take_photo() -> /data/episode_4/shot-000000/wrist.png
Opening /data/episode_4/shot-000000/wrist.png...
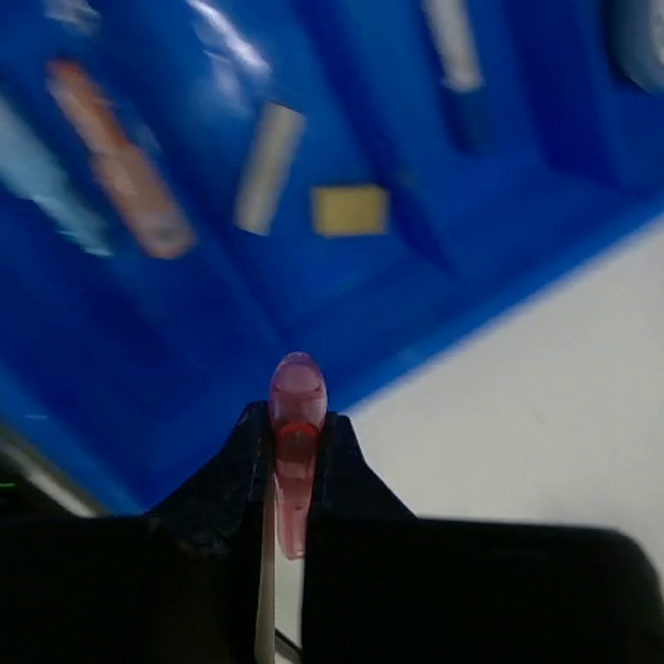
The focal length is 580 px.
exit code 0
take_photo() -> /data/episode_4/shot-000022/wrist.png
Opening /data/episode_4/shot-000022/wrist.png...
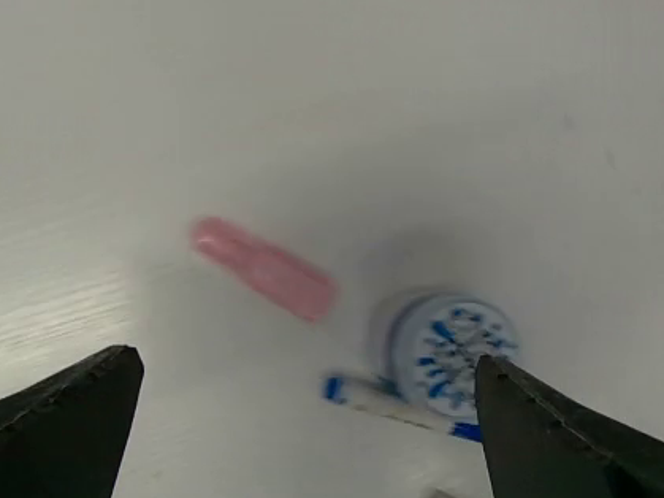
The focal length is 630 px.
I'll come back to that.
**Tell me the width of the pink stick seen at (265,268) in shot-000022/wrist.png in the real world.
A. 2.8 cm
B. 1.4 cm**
A

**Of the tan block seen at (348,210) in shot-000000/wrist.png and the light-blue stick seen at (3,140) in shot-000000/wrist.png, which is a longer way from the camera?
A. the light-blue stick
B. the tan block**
B

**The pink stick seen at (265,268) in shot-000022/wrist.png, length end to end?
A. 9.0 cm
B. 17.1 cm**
A

